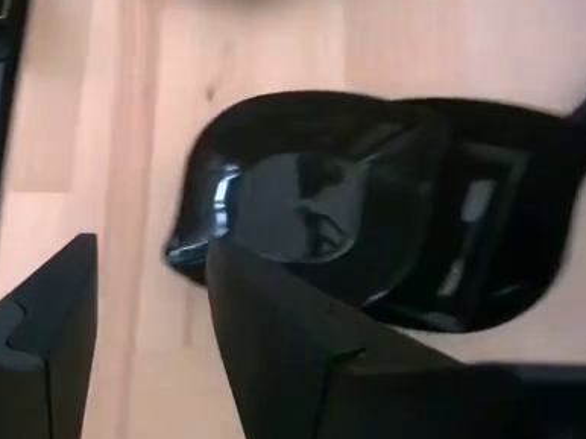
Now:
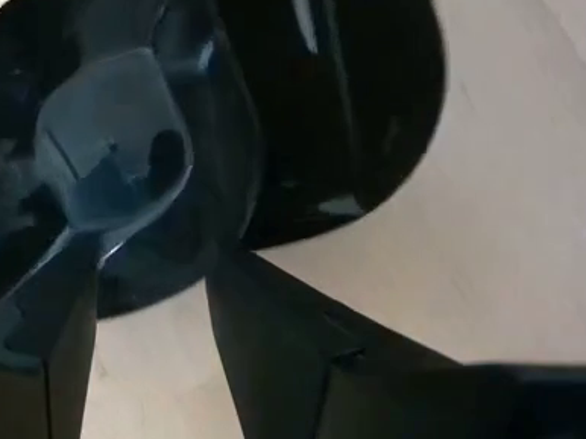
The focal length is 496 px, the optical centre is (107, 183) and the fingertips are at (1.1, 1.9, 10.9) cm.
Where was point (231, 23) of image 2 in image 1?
[438, 185]
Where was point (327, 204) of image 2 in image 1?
[432, 314]
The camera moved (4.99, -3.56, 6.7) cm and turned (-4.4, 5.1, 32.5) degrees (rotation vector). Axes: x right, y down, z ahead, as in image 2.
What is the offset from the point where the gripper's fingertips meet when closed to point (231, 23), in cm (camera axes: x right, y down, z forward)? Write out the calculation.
Match in image 1: (438, 185)
Lens distortion: small
Without the rotation = (438, 185) rotated by (4.4, -5.1, -32.5) degrees = (326, -11)
Parallax in x = 326 - 231 = 95 px
Pixels from centre = 326 - 107 = 219 px
Depth = (focal length * move right - pixels from centre * move ahead) / parallax = (496 * 4.99 - 219 * 6.7) / 95 = (2475.04 - 1467.3) / 95 = 1007.74 / 95 = 10.6 cm
Right of the camera = (x - centre x) * depth / focal length = (231 - 107) * 10.6 / 496 = 2.6 cm
Down from the camera = (y - centre y) * depth / focal length = (23 - 183) * 10.6 / 496 = -3.4 cm
Offset = (right, down, depth) - fingertips = (2.6, -3.4, 10.6) - (1.1, 1.9, 10.9) = (1.5, -5.3, -0.3) cm
Between the fingers? no
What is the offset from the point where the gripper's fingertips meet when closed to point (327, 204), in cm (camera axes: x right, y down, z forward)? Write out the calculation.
Match in image 1: (432, 314)
Lens distortion: small
Without the rotation = (432, 314) rotated by (4.4, -5.1, -32.5) degrees = (381, 99)
Parallax in y = 99 - 204 = -105 px
Pixels from centre = 99 - 183 = -84 px
Depth = (focal length * move down - pixels from centre * move ahead) / parallax = (496 * (-3.56) - (-84) * 6.7) / (-105) = (-1765.76 - (-562.8)) / (-105) = -1202.96 / (-105) = 11.5 cm
Right of the camera = (x - centre x) * depth / focal length = (327 - 107) * 11.5 / 496 = 5.1 cm
Down from the camera = (y - centre y) * depth / focal length = (204 - 183) * 11.5 / 496 = 0.5 cm
Offset = (right, down, depth) - fingertips = (5.1, 0.5, 11.5) - (1.1, 1.9, 10.9) = (4.0, -1.4, 0.6) cm
Between the fingers? maybe
